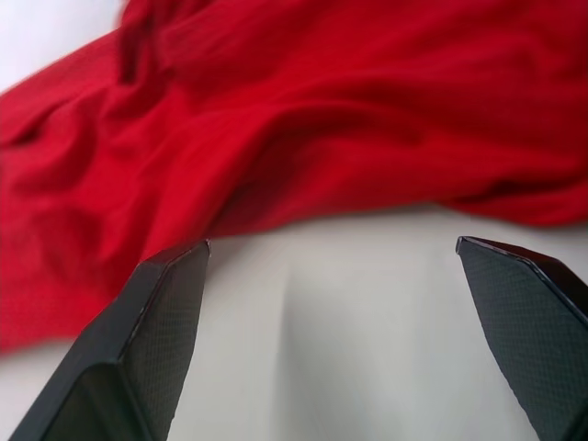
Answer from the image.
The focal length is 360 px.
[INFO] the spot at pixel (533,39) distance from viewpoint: 12.5 cm
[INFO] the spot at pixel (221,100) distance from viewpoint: 17.6 cm
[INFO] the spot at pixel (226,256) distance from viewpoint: 14.9 cm
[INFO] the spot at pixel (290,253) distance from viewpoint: 13.9 cm
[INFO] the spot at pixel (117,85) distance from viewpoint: 18.6 cm
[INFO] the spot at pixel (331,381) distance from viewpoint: 11.6 cm
